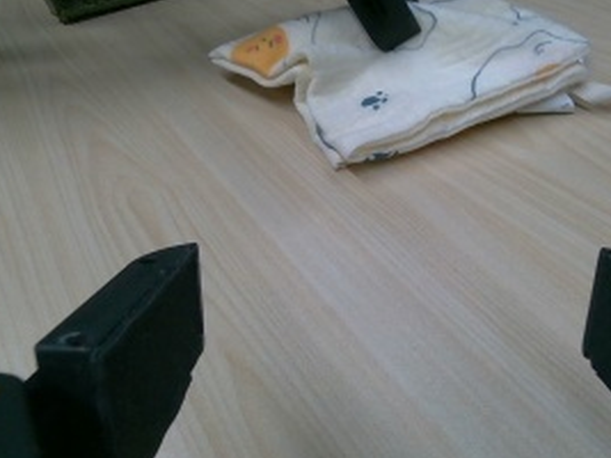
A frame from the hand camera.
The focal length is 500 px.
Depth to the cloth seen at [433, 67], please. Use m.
The distance from the camera to the cloth seen at [433, 67] is 0.25 m.
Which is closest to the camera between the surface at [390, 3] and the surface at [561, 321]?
Of the two, the surface at [390, 3] and the surface at [561, 321], the one nearest the camera is the surface at [561, 321].
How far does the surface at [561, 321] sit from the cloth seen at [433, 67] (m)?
The 3D distance between the cloth seen at [433, 67] and the surface at [561, 321] comes to 0.15 m.
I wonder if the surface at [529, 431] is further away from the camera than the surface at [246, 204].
No
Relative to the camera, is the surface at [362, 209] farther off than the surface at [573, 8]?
No
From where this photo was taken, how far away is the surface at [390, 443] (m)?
In this image, the depth of the surface at [390, 443] is roughly 0.15 m.
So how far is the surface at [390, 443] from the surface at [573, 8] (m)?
Between the surface at [390, 443] and the surface at [573, 8], the distance is 0.33 m.
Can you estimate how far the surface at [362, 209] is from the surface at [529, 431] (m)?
From the surface at [529, 431] to the surface at [362, 209] it is 0.11 m.
